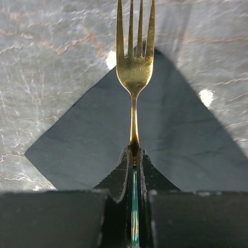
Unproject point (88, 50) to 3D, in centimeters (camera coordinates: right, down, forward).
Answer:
(-3.4, -6.9, 19.4)

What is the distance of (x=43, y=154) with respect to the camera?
0.793 ft

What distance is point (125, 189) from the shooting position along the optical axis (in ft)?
0.245

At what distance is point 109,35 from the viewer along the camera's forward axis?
0.185m

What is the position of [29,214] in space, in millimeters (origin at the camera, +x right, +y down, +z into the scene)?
(-15, 14, 33)

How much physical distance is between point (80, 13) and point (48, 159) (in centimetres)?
16.0

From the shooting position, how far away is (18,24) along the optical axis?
0.661ft

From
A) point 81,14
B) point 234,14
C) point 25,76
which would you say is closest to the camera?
point 234,14

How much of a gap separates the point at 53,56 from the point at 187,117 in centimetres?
14.4

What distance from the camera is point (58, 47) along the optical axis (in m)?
0.199

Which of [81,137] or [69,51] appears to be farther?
[81,137]

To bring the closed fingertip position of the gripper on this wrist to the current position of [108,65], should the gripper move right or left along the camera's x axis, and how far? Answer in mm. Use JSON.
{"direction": "left", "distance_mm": 23}

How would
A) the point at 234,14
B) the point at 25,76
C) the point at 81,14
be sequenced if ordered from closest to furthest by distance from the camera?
the point at 234,14 → the point at 81,14 → the point at 25,76

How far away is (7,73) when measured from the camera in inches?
8.70

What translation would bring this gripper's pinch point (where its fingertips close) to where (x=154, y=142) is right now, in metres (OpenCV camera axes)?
(0.023, -0.002, 0.056)

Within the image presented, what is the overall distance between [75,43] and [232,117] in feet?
0.535

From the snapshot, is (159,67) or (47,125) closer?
(159,67)

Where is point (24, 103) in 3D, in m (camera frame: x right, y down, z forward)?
(-0.108, -0.023, 0.228)

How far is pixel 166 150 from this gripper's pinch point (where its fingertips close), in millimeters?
66

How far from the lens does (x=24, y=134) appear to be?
241 millimetres

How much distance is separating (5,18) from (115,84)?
0.124 metres

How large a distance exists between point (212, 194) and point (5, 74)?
0.800ft

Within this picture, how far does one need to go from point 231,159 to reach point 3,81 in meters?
0.251

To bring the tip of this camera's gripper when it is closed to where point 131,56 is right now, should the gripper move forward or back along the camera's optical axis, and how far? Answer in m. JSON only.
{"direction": "back", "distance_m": 0.020}

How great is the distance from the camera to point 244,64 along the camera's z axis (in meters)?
0.166

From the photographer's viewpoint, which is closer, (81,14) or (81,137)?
(81,14)

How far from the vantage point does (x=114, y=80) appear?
19.5 centimetres
